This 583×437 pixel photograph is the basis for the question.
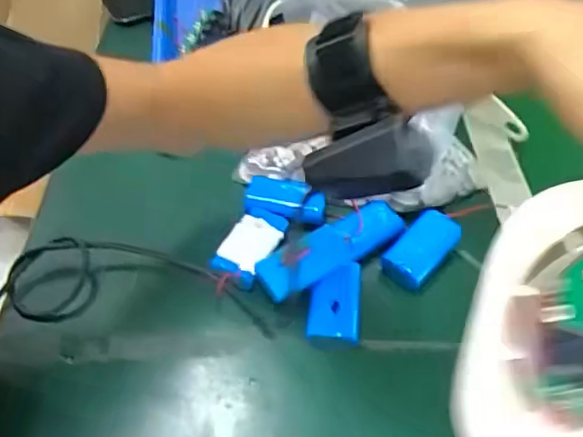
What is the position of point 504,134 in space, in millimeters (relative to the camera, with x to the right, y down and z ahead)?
(213, -85, 543)

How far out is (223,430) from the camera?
35.5 centimetres

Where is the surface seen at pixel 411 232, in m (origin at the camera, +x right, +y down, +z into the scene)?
(0.099, 0.011, 0.450)

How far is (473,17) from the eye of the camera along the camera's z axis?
0.745 feet

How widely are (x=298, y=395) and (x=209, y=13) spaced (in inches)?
16.98

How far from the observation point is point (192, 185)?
50.9cm

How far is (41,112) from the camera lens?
26.8 centimetres

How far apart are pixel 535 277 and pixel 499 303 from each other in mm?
19

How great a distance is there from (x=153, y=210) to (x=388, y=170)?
0.990ft

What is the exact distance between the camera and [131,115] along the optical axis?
35.4cm

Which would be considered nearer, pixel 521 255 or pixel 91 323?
pixel 521 255

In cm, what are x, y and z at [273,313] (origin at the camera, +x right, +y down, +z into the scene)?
(-1.3, 6.9, 40.3)

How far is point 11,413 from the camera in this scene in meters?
0.35

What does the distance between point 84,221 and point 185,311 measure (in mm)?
157

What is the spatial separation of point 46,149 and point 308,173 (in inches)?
4.99

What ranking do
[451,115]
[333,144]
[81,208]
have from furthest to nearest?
[81,208], [451,115], [333,144]

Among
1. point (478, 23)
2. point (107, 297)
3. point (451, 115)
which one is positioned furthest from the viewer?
point (451, 115)

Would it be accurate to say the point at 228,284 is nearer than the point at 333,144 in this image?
No

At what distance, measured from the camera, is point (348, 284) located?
0.41 m

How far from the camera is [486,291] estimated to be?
0.24m

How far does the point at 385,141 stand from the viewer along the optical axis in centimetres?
26.4

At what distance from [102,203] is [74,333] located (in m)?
0.14

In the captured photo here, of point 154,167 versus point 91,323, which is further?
point 154,167
